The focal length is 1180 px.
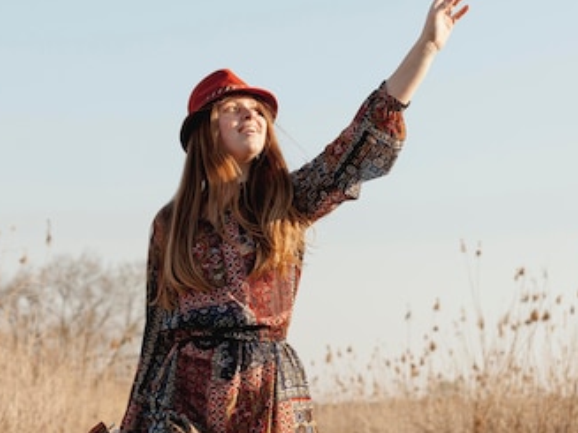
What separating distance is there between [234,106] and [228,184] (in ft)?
0.82

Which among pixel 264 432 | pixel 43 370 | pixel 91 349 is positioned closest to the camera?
pixel 264 432

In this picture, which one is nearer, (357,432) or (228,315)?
(228,315)

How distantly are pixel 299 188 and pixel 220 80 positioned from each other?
43cm

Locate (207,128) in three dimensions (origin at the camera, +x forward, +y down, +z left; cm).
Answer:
(361, -27, 25)

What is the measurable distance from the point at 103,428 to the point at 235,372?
0.54 metres

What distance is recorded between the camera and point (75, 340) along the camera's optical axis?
9197 mm

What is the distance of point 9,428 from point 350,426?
4973 mm

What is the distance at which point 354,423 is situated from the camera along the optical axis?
34.9ft

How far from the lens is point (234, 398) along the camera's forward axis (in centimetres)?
320

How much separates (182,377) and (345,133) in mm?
826

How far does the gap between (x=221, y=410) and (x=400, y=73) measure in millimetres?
1047

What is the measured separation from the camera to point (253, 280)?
3338 millimetres

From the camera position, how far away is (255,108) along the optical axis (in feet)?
11.7

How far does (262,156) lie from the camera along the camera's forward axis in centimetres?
357

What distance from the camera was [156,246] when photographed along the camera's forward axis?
11.6ft

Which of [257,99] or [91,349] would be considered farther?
[91,349]

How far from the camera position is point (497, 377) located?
698 cm

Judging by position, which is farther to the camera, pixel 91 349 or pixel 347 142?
pixel 91 349

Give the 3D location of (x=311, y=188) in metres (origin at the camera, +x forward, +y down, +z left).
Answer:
(3.43, -0.08, -0.07)

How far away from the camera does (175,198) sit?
3.56 m

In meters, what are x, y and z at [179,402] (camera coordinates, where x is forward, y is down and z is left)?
(3.26, 0.51, 0.30)

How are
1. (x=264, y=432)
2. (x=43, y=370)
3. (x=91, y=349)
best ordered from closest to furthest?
1. (x=264, y=432)
2. (x=43, y=370)
3. (x=91, y=349)
